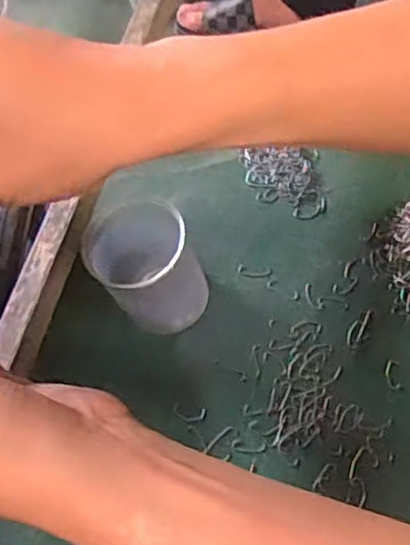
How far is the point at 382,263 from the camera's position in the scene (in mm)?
751

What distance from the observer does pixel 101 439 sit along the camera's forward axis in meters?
0.27

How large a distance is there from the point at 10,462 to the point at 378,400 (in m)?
0.50

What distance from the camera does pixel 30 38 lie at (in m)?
0.26

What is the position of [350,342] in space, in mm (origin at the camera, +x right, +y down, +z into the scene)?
(162, 78, 714)

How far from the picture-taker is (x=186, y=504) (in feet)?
0.83

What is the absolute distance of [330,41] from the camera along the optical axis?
252 mm

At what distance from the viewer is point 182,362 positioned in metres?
0.73

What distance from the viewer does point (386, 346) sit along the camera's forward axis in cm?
70.2

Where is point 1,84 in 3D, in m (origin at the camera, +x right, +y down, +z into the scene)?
(-0.072, -0.068, 0.254)

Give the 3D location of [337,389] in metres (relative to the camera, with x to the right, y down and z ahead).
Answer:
(0.142, 0.126, 0.692)

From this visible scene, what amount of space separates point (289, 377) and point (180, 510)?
47.1cm

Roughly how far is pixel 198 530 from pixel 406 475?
449mm

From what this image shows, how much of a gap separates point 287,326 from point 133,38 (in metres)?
0.38

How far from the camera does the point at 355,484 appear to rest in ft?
2.09

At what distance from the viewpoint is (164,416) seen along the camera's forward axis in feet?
2.33
